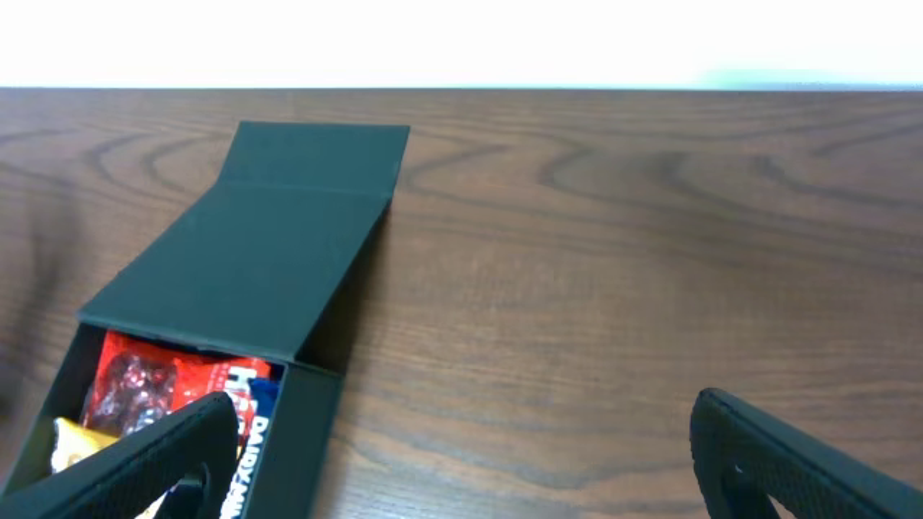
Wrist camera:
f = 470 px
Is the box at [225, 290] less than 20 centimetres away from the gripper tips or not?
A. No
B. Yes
A.
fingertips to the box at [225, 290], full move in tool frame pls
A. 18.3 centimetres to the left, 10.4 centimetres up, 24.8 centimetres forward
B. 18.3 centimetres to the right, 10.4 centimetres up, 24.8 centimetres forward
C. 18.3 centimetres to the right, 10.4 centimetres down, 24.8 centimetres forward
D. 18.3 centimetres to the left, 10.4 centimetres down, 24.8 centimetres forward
D.
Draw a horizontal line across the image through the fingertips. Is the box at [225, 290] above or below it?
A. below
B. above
B.
